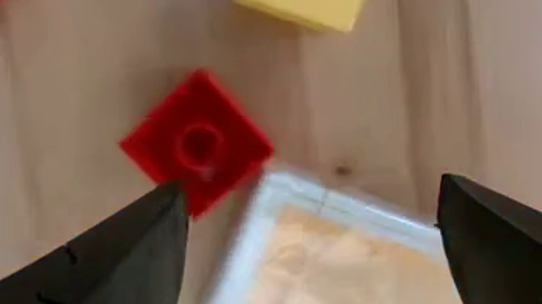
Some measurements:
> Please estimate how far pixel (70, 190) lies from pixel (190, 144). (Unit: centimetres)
5.1
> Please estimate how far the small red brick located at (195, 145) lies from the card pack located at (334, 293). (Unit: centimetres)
6.3
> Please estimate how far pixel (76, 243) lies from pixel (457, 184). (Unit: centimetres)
7.0
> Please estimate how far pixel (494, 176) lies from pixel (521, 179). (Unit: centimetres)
1.0
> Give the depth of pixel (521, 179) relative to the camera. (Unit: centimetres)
17.4
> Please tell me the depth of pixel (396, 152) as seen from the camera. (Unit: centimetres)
16.9
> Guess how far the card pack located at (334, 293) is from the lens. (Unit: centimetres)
15.7
